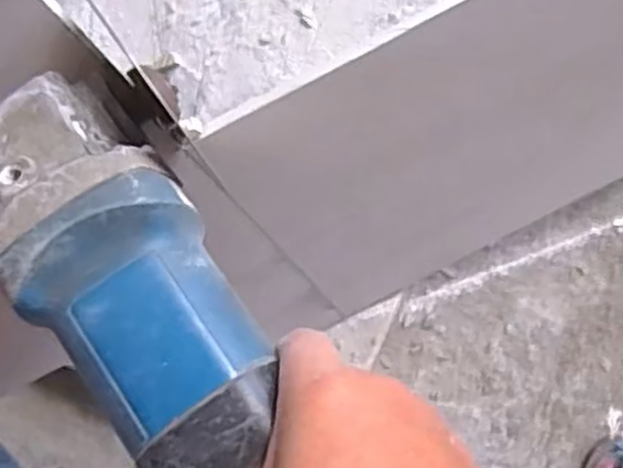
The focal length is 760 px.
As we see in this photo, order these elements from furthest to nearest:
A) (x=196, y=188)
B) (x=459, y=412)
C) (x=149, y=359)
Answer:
1. (x=459, y=412)
2. (x=196, y=188)
3. (x=149, y=359)

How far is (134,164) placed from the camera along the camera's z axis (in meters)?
0.299

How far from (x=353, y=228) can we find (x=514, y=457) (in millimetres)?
215

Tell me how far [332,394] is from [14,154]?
0.154m

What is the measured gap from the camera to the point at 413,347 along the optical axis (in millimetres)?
570

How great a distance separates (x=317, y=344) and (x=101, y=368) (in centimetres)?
7.7

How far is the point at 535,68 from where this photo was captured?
1.352ft

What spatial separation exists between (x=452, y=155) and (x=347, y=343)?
0.170m

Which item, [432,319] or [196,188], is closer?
[196,188]

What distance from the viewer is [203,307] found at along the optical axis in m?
0.294

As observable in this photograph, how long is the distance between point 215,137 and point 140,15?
0.816 ft

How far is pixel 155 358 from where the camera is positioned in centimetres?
28.6

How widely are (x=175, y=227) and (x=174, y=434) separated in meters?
0.076

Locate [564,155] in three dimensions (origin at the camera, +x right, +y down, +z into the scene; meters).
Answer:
(0.166, -0.051, 0.476)

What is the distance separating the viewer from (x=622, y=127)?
0.468 m

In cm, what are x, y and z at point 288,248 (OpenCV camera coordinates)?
(-1.2, 0.8, 47.8)

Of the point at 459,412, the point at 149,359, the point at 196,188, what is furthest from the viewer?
the point at 459,412

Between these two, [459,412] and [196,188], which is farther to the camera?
[459,412]

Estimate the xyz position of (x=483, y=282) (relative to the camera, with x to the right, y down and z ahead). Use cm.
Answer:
(13.0, 3.6, 55.7)

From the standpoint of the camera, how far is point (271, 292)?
1.629ft

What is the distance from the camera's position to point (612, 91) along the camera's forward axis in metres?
0.437

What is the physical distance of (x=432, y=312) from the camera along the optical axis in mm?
567
